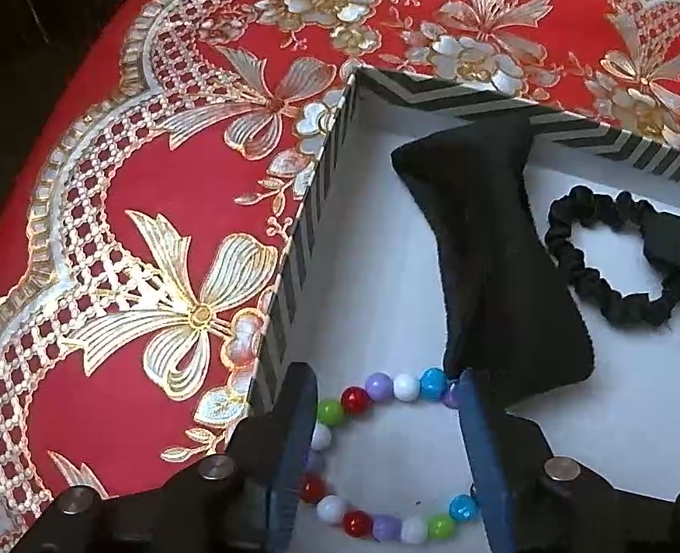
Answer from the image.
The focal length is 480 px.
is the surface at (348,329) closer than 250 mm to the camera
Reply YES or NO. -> YES
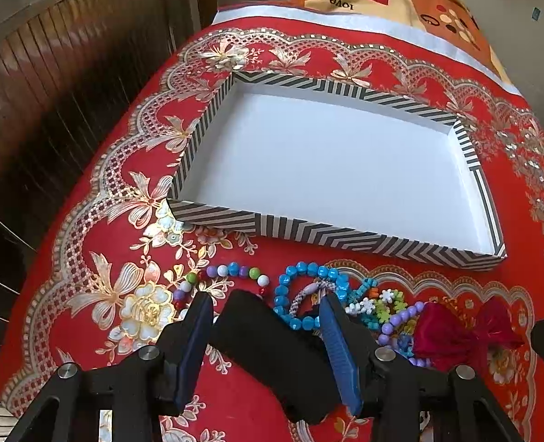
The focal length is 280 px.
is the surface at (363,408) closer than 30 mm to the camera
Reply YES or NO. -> NO
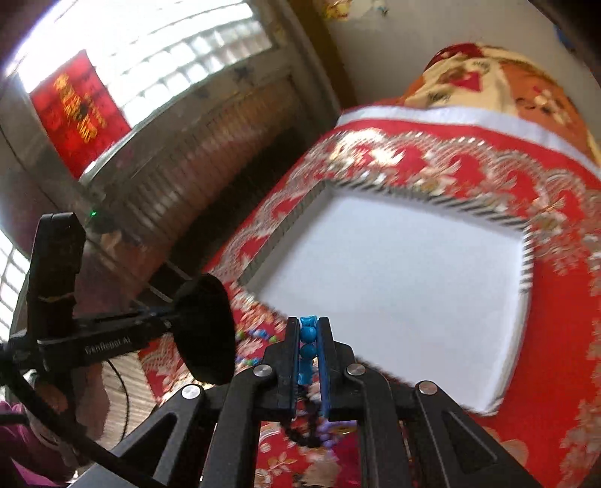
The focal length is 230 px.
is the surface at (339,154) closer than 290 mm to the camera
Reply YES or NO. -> NO
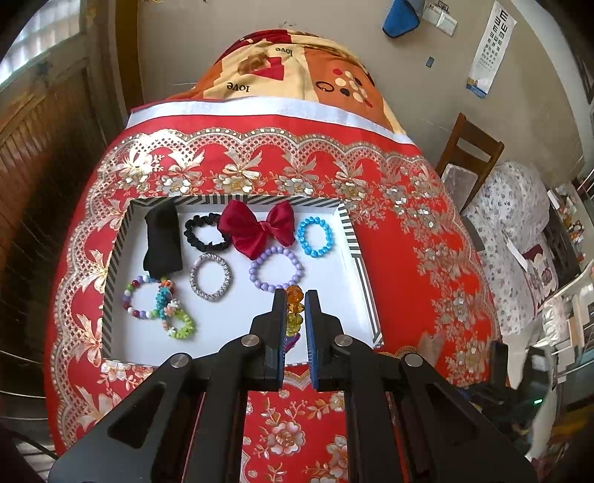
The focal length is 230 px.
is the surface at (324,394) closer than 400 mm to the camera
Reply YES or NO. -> YES
